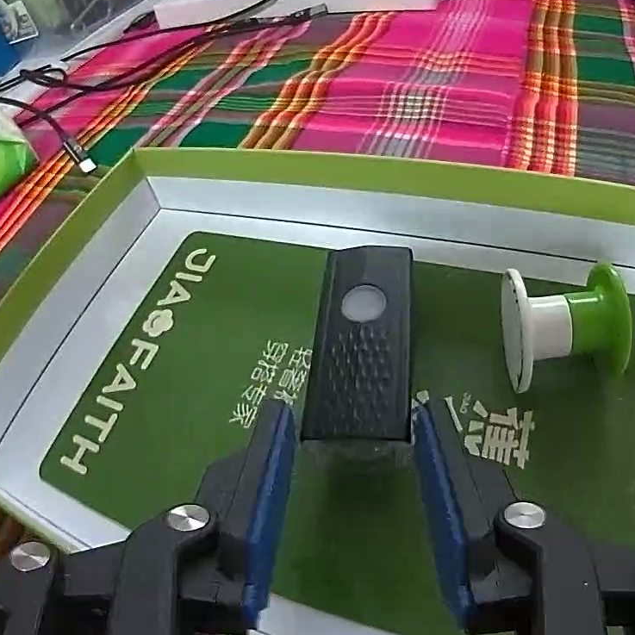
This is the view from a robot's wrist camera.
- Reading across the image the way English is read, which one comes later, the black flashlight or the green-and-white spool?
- The green-and-white spool
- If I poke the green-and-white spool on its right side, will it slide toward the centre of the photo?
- Yes
